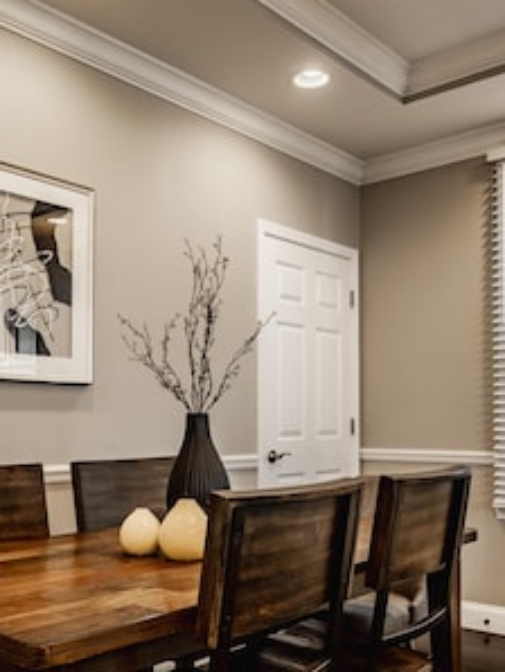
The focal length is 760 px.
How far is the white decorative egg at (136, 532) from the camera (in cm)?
198.3
